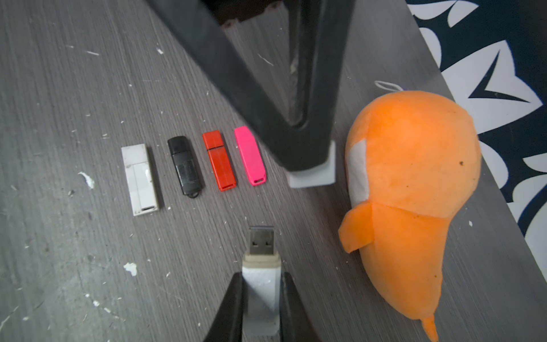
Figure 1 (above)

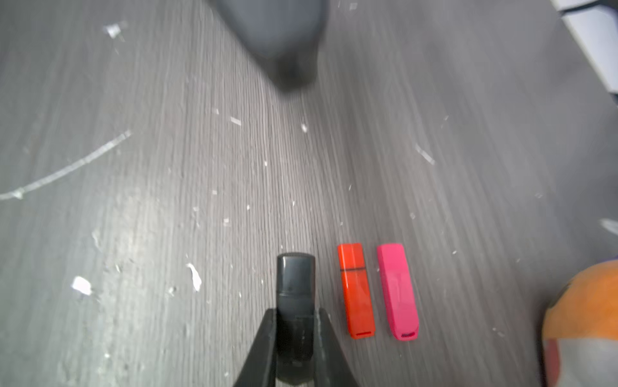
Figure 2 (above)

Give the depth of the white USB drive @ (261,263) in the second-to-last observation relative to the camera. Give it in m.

Measured from the camera, the white USB drive @ (261,263) in the second-to-last observation is 0.090 m away.

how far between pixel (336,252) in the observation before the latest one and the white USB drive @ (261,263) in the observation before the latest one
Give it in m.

Going straight from pixel (336,252) in the observation before the latest one to the white USB drive @ (261,263) in the observation before the latest one covers 0.143 m.

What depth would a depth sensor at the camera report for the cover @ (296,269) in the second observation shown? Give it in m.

The cover @ (296,269) in the second observation shown lies at roughly 0.093 m from the camera.

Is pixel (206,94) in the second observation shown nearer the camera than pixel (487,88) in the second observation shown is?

yes

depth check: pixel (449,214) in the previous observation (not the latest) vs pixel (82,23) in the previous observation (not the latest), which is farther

In terms of distance to the camera, between pixel (449,214) in the previous observation (not the latest) and pixel (82,23) in the previous observation (not the latest) the larger belongs to pixel (82,23) in the previous observation (not the latest).

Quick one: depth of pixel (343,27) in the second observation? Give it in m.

The image puts pixel (343,27) in the second observation at a depth of 0.240 m.

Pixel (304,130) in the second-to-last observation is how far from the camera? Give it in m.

The distance from the camera to pixel (304,130) in the second-to-last observation is 0.063 m.

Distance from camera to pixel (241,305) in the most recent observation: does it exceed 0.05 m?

yes

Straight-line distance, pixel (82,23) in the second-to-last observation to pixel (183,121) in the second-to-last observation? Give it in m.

Pixel (82,23) in the second-to-last observation and pixel (183,121) in the second-to-last observation are 0.130 m apart.

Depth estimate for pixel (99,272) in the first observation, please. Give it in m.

The image puts pixel (99,272) in the first observation at a depth of 0.144 m.

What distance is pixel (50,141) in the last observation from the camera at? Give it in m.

The image puts pixel (50,141) in the last observation at a depth of 0.147 m.

